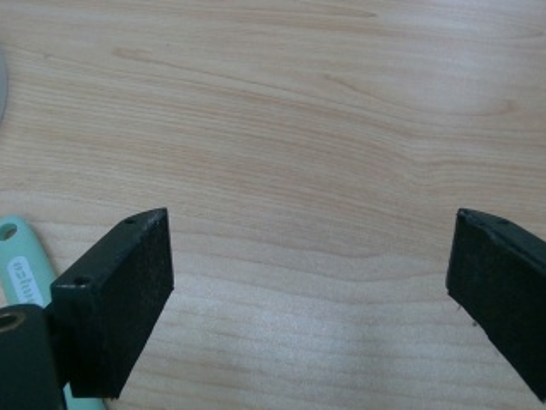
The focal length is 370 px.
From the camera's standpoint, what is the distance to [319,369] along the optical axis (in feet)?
0.421

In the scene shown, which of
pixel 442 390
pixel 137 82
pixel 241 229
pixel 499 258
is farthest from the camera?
pixel 137 82

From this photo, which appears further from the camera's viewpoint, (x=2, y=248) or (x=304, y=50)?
(x=304, y=50)

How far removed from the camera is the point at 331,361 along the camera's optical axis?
0.426 feet

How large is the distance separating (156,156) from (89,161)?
3.0cm

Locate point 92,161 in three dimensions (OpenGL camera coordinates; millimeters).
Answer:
(-82, 20, -170)

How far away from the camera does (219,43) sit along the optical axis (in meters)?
0.206

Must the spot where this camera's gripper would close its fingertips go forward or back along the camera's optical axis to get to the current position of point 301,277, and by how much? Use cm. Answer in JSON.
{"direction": "forward", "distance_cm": 3.2}

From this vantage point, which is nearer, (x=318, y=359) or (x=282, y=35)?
(x=318, y=359)

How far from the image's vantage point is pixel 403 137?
175mm

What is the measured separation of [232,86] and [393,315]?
0.436ft

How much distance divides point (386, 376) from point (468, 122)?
127mm

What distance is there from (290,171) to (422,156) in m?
0.062

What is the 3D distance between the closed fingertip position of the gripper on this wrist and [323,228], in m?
0.043

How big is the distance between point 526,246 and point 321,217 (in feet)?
0.285

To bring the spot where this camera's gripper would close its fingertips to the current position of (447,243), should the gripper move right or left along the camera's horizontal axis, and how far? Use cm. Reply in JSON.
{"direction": "right", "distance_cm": 6.1}

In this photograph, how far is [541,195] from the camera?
16.1cm

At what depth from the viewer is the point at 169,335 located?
0.134m

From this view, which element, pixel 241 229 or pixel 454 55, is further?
pixel 454 55

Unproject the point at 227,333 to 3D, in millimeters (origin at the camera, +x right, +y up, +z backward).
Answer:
(-16, -47, -134)

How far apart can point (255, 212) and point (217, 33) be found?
11.7 centimetres

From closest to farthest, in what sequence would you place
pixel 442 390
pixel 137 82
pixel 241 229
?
1. pixel 442 390
2. pixel 241 229
3. pixel 137 82

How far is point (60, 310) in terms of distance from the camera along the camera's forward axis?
6.4 centimetres

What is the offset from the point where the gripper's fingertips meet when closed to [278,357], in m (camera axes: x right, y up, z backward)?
(-0.009, -0.047, -0.018)

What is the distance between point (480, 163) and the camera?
0.554 ft

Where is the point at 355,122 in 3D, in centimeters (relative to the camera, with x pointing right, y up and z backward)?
(4.0, 4.0, -18.0)

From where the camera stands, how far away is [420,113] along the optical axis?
0.183 meters
